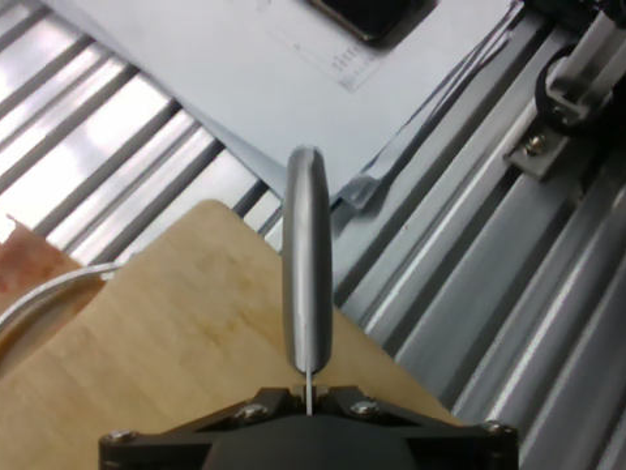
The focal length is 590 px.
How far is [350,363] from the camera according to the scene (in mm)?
302

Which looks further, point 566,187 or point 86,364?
point 566,187

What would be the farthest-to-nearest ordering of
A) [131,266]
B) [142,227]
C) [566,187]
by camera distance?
1. [566,187]
2. [142,227]
3. [131,266]

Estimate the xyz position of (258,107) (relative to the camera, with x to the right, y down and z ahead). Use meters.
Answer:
(-0.034, -0.081, 0.373)

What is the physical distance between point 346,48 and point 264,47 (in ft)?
0.181

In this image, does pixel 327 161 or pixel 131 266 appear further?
pixel 327 161

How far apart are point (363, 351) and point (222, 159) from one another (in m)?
0.148

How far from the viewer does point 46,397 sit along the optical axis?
288 mm

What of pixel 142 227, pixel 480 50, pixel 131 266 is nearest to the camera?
pixel 131 266

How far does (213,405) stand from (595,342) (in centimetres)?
21.2

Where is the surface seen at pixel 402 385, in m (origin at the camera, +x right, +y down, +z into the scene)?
(0.045, 0.076, 0.299)

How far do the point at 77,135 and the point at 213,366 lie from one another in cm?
17.3

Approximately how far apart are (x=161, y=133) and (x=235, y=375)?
163 mm

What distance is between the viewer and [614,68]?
1.049 ft

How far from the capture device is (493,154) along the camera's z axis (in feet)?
1.238

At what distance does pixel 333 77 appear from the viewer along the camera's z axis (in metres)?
0.387

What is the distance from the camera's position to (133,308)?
308mm

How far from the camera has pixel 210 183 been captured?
0.358 m

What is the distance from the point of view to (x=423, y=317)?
0.331 metres

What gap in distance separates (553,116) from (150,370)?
0.897ft

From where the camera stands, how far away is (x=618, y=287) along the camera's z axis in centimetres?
34.5

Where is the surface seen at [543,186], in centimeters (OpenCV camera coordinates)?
(14.5, -3.1, 37.0)

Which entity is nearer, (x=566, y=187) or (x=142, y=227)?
(x=142, y=227)
